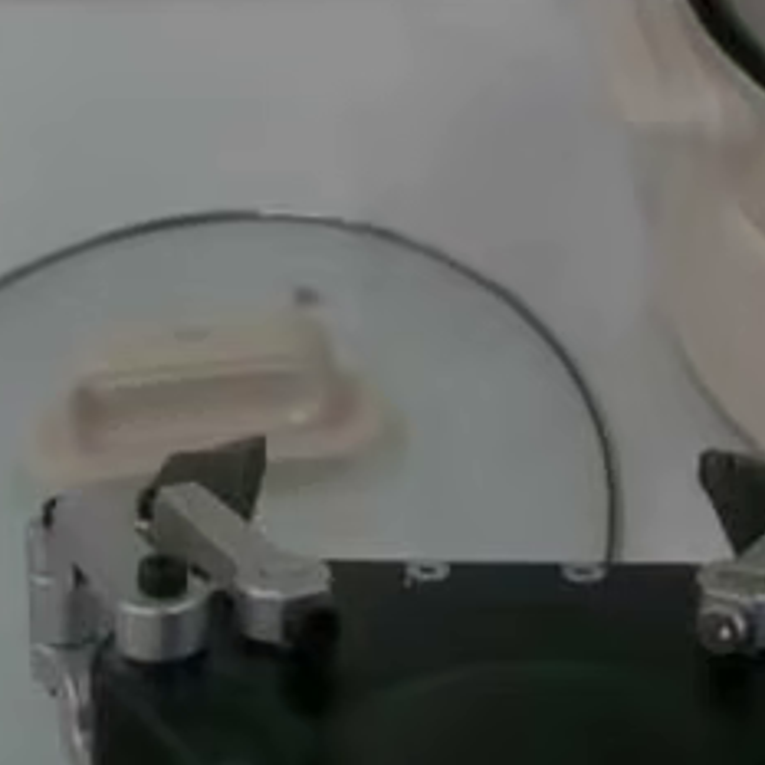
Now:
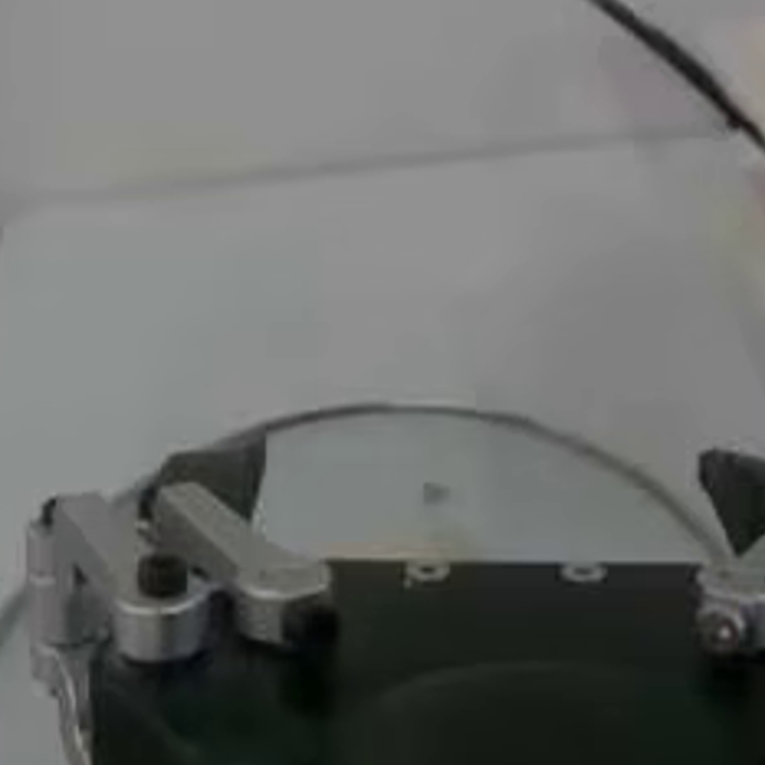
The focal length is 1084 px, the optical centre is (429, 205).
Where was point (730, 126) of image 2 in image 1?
out of view
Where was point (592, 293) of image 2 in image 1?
[478, 126]
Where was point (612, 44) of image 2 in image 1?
out of view
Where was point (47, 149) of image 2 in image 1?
out of view
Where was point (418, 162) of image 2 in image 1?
out of view
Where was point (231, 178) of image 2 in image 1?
out of view
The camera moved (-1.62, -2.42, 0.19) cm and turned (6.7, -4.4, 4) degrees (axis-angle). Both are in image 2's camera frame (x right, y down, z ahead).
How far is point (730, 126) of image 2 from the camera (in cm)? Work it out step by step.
In image 1: out of view, so can't triangulate
Depth ≈ 68.5 cm
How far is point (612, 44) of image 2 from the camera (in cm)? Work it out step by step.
In image 1: out of view, so can't triangulate
Depth ≈ 64.6 cm
